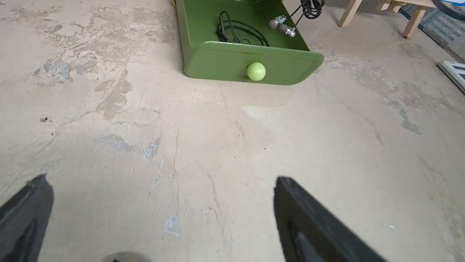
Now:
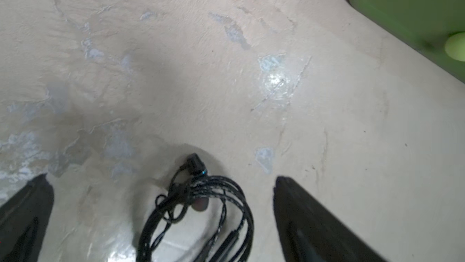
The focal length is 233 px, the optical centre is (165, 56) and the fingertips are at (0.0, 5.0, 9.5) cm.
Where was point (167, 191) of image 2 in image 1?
out of view
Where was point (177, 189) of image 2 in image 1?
out of view
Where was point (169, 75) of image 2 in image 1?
[76, 207]
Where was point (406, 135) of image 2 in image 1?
[263, 141]
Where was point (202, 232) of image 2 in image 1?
out of view
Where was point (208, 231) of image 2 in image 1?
out of view
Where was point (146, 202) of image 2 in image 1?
out of view
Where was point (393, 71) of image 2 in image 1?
[236, 103]
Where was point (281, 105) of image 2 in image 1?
[170, 175]
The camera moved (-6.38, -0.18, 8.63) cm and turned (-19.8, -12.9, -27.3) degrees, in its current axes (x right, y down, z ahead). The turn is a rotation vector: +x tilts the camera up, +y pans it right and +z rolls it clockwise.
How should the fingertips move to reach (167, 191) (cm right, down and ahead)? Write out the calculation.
Match in image 1: out of view, so can't triangulate
Depth: about 14.8 cm
Right of the camera: about 0.2 cm
Down from the camera: about 8.0 cm
From the fingertips = (right, down, depth) - fingertips = (0.2, 8.0, 14.8) - (0.0, 5.0, 9.5) = (0.2, 3.0, 5.3) cm
Would closing now pinch that exact spot? no
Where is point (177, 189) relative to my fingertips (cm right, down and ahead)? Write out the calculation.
Match in image 1: out of view, so can't triangulate
Depth: about 13.4 cm
Right of the camera: about 0.7 cm
Down from the camera: about 7.2 cm
From the fingertips = (right, down, depth) - fingertips = (0.7, 7.2, 13.4) - (0.0, 5.0, 9.5) = (0.7, 2.2, 3.9) cm
Would closing now pinch that exact spot? no
